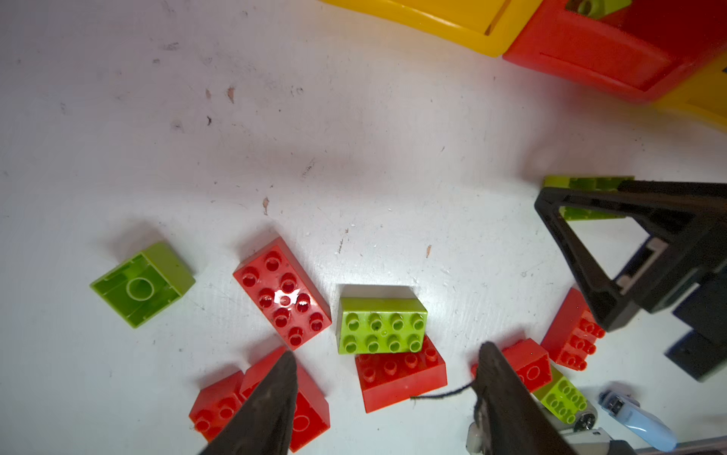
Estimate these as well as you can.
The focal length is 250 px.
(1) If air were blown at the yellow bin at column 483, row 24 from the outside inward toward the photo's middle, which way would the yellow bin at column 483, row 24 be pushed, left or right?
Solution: Left.
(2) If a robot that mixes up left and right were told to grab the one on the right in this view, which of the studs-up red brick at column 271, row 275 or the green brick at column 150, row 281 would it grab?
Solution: The green brick.
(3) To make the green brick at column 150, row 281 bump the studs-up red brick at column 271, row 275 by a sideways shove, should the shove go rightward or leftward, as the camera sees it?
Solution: Rightward.
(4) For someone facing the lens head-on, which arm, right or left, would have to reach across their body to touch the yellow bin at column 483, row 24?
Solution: Right.
